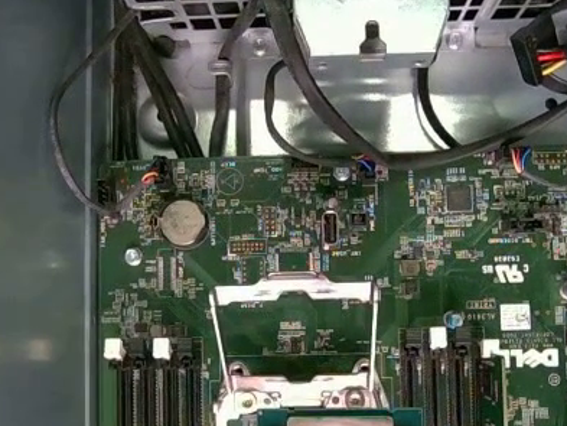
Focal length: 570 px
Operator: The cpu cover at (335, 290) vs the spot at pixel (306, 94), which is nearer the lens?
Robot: The spot at pixel (306, 94)
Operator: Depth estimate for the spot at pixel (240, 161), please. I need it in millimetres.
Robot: ~262 mm
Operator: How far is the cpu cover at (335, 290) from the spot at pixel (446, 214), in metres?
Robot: ~0.060 m
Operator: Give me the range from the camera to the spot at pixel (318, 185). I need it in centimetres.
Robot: ~25.8 cm
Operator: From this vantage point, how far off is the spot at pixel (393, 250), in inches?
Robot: ~9.9 in
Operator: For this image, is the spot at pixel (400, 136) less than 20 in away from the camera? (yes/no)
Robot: Yes
